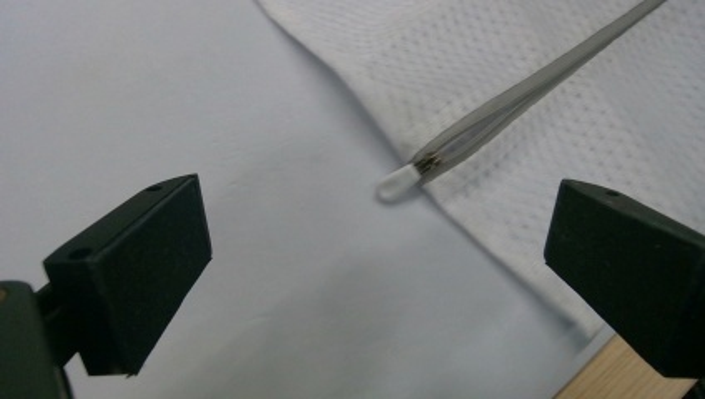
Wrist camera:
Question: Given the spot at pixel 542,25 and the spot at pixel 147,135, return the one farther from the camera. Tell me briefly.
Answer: The spot at pixel 542,25 is farther.

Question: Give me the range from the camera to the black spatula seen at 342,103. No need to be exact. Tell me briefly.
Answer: There isn't a black spatula in this view.

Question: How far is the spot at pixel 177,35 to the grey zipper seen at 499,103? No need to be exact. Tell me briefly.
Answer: I get 185 mm.

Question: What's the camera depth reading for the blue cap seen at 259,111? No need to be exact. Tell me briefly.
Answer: This photo doesn't show any blue cap.

